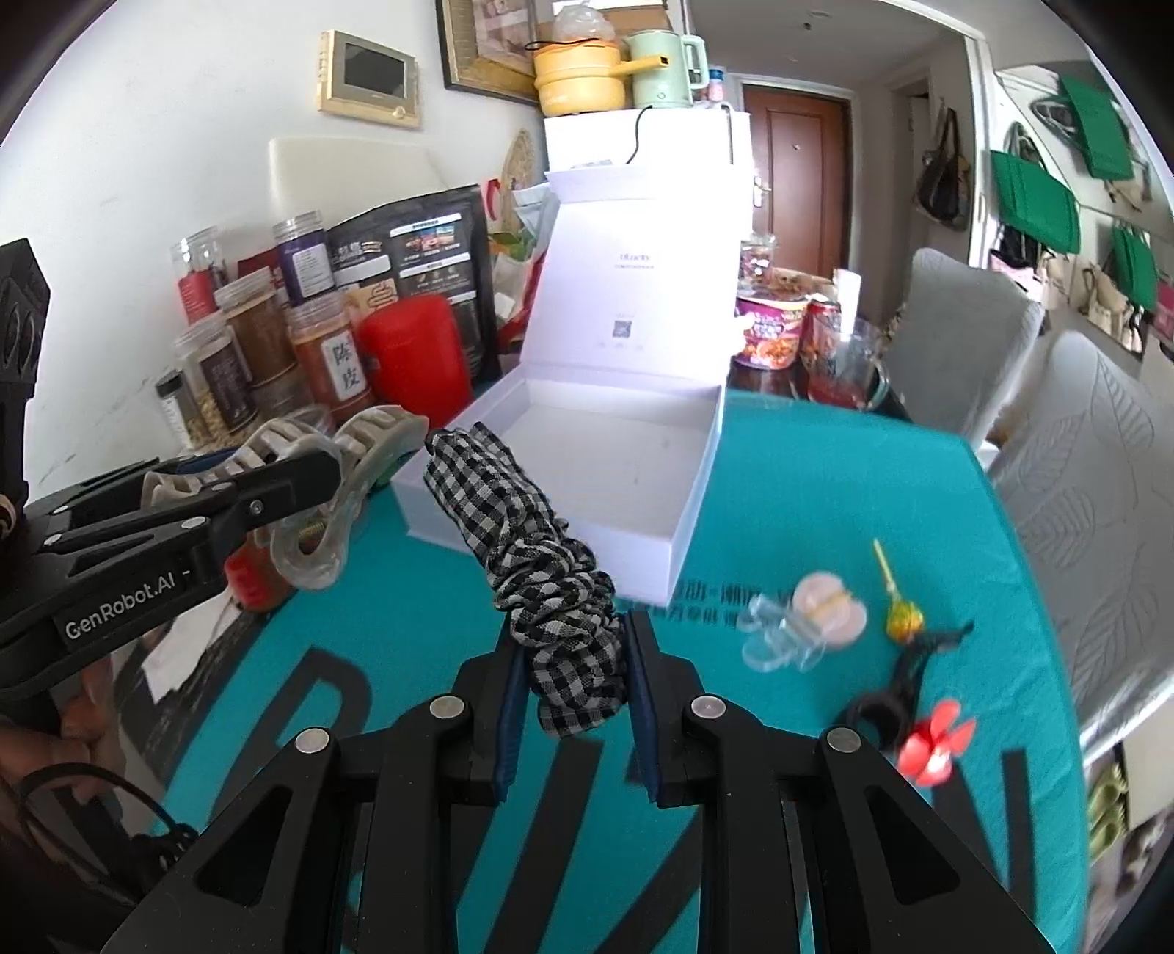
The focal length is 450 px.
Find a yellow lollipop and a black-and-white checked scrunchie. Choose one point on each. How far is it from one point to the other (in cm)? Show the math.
Yellow lollipop: at (907, 621), depth ≈ 22.3 cm
Black-and-white checked scrunchie: at (544, 577), depth ≈ 10.4 cm
Gap in the image plane ≈ 22.4 cm
Depth gap = 22.3 - 10.4 = 11.9 cm
Total distance = sqrt(gap in the image plane^2 + depth gap^2) = sqrt(22.4^2 + 11.9^2) = 25.4 cm
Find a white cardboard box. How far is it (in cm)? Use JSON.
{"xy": [609, 409], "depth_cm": 46.3}
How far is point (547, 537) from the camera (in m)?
0.111
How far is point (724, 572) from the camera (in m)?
0.302
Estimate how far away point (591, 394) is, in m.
0.462
